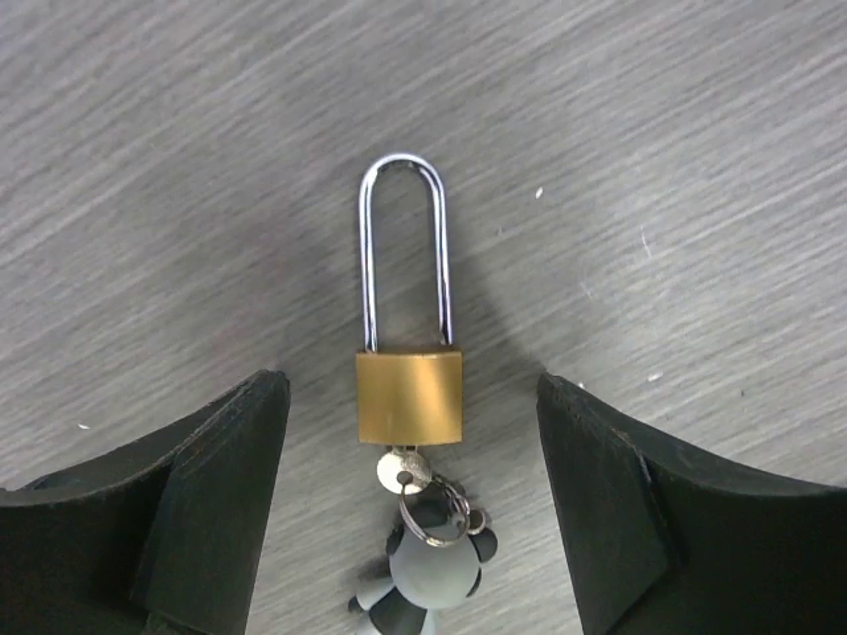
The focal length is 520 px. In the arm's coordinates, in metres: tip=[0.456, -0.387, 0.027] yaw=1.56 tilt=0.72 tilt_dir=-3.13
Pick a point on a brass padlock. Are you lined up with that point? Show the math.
Brass padlock: at (410, 386)
Going straight down, the gripper lands at: (413, 383)
Error right in the picture ≈ -0.001 m
Error up in the picture ≈ 0.002 m
Picture right, in the arm's axes = (cos(yaw), sin(yaw)) = (cos(1.56), sin(1.56)) = (0.011, 1.000)
Picture up, in the arm's axes = (-sin(yaw), cos(yaw)) = (-1.000, 0.011)
Move = error right × picture right + error up × picture up = -0.001 × (0.011, 1.000) + 0.002 × (-1.000, 0.011) = (-0.002, -0.001) m
Target = tip + move = (0.456, -0.387) + (-0.002, -0.001) = (0.454, -0.388) m
Distance to move = √((-0.002)² + (-0.001)²) = 0.002 m
Lined up (within 0.02 m)? 0.002 < 0.02, so yes
